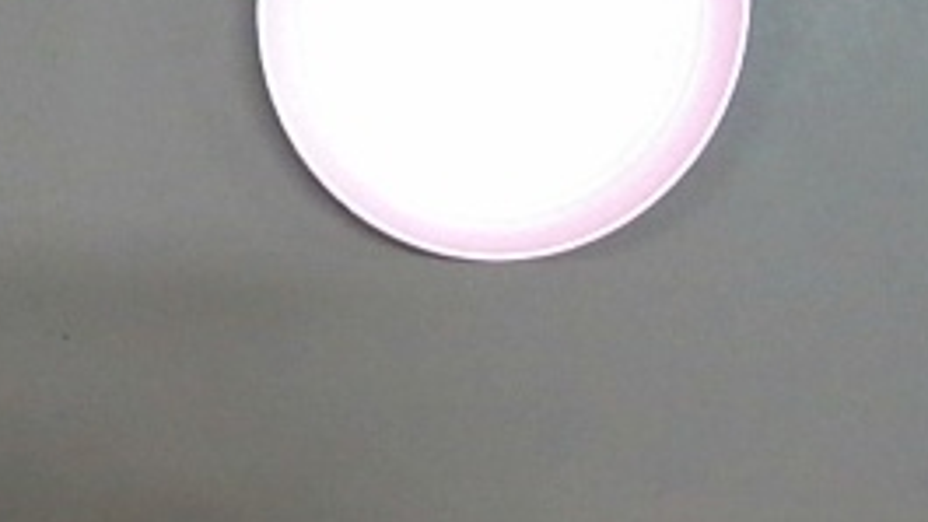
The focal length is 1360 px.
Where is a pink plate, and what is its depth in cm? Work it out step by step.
Pixel: (509, 5)
Opposite edges: (257, 5), (747, 5)
Size in pixels = 747 - 257 = 490 px
True size: about 19.6 cm
Distance = focal length * true size / size in pixels = 1360 * 19.6 / 490 = 54.4 cm
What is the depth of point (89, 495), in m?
0.623
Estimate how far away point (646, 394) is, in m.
0.602
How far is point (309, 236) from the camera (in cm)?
58.9
